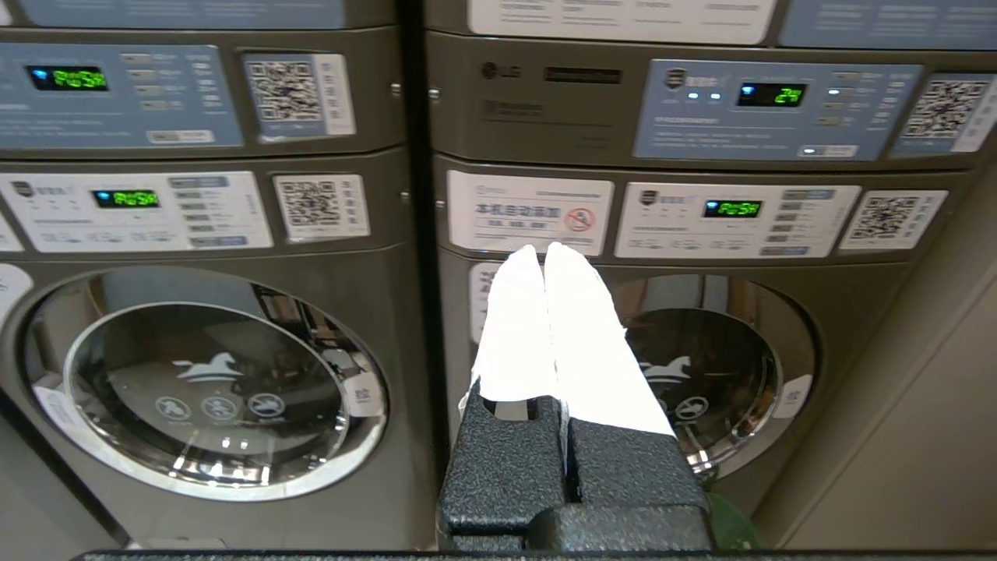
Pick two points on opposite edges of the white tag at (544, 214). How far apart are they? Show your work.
Physical size ≈ 19.2 cm
Edge pixels: (448, 208), (608, 219)
Size in the image = √((608 - 448)² + (219 - 208)²) = 160 px
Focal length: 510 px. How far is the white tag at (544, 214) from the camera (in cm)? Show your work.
Depth = focal length × physical size / size in the image = 510 × 19.2 / 160 = 61.2 cm
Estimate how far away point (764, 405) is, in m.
0.857
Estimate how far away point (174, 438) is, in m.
0.862
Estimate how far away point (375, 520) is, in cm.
105.8
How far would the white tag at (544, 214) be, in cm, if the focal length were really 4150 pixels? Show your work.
Depth = focal length × physical size / size in the image = 4150 × 19.2 / 160 = 498.0 cm
